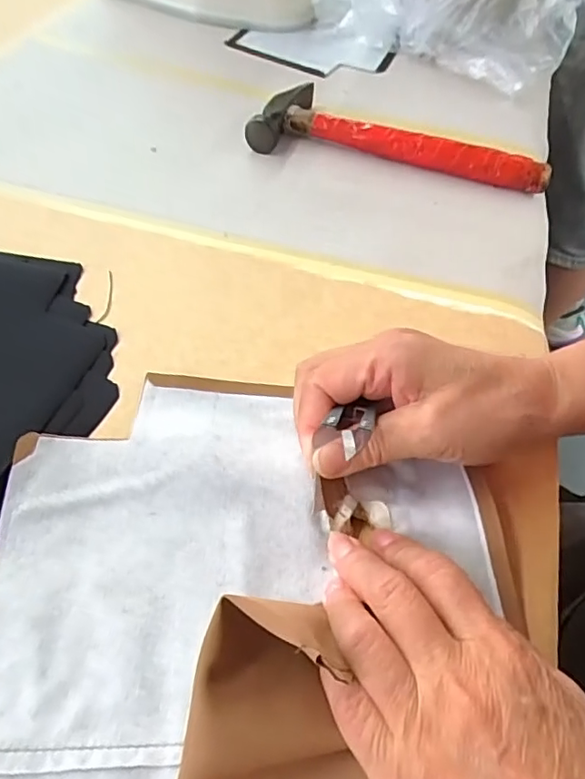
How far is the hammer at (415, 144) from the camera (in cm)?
49.1
